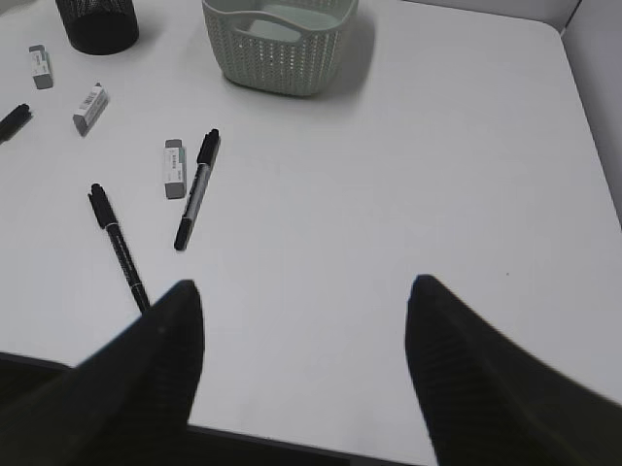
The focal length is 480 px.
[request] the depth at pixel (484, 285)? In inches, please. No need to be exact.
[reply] roughly 15 inches
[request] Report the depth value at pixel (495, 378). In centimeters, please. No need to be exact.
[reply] roughly 8 centimeters
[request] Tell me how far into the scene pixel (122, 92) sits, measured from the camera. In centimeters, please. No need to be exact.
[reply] roughly 50 centimeters
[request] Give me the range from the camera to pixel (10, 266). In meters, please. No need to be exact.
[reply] roughly 0.37 meters
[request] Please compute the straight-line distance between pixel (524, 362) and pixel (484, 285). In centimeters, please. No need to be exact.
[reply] roughly 33 centimeters
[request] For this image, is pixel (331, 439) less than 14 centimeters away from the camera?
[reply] no
